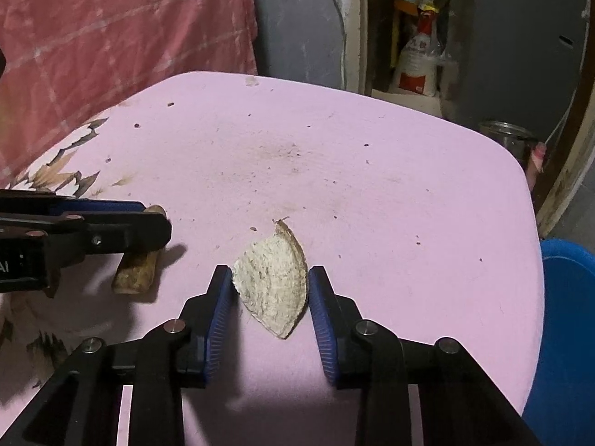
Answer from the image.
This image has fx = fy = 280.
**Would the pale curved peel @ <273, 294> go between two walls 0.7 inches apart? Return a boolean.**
False

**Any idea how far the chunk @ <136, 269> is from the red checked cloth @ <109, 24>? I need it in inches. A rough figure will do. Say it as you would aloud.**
Fourteen inches

